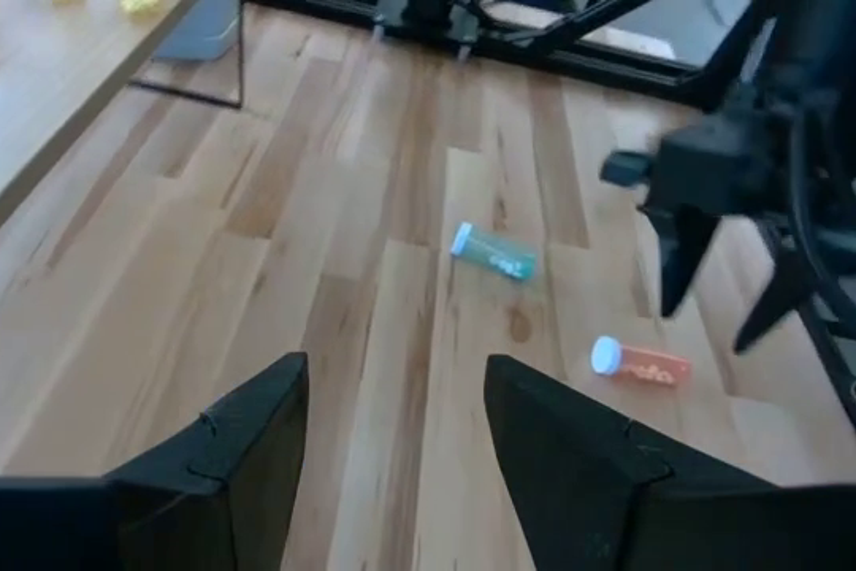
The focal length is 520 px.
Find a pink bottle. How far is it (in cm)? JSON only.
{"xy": [647, 365], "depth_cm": 36.6}
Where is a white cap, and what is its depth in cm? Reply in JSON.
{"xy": [607, 351], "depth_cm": 35.9}
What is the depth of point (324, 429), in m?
0.311
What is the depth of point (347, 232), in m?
0.414
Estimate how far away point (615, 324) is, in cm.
39.8
